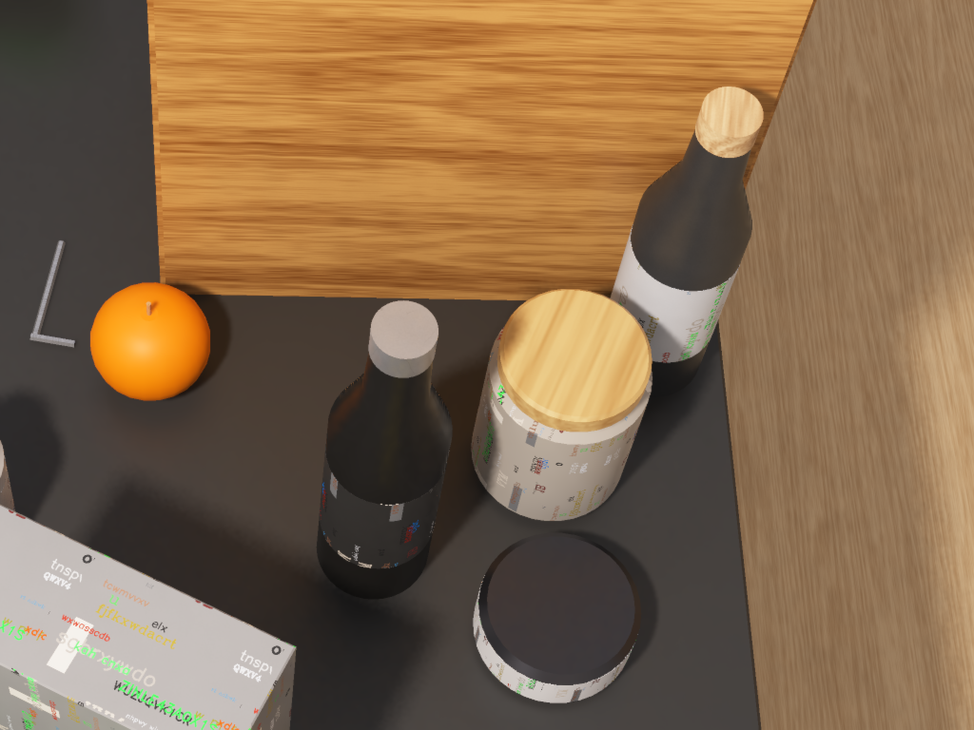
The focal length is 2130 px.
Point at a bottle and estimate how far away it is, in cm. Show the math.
Pixel: (385, 460)
Opposite edges: (326, 443), (447, 456)
Span in the image = sqrt((447 - 326)^2 + (456 - 443)^2) = 122 px
Actual span: about 5.8 cm
Depth = focal length * actual span / span in the image = 2130 * 5.8 / 122 = 101.3 cm
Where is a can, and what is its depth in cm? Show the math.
Pixel: (556, 618)
Opposite edges: (530, 697), (583, 538)
Span in the image = sqrt((583 - 530)^2 + (697 - 538)^2) = 168 px
Actual span: about 8.8 cm
Depth = focal length * actual span / span in the image = 2130 * 8.8 / 168 = 111.6 cm
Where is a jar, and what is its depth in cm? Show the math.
Pixel: (561, 404)
Opposite edges: (484, 381), (637, 428)
Span in the image = sqrt((637 - 484)^2 + (428 - 381)^2) = 160 px
Actual span: about 8.2 cm
Depth = focal length * actual span / span in the image = 2130 * 8.2 / 160 = 109.2 cm
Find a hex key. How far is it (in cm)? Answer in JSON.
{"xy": [46, 300], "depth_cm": 118.8}
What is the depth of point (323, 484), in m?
1.058
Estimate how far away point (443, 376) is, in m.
1.196
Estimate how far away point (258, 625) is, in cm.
111.0
